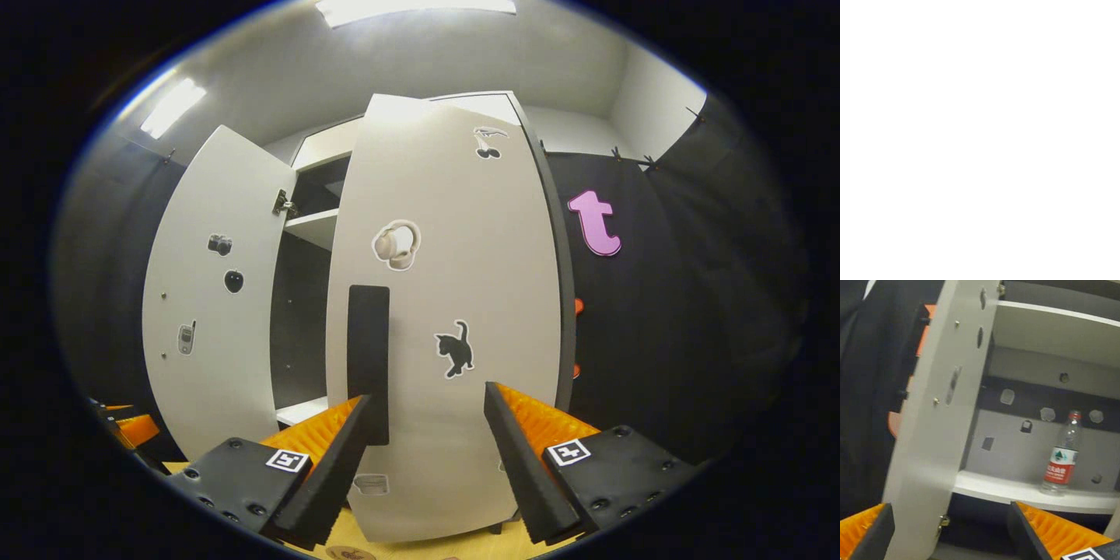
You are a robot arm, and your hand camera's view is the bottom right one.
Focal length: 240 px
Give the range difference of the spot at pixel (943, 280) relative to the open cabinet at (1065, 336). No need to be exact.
17 inches

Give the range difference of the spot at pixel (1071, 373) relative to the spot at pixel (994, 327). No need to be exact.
4 inches

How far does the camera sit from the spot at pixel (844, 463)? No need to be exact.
35 inches

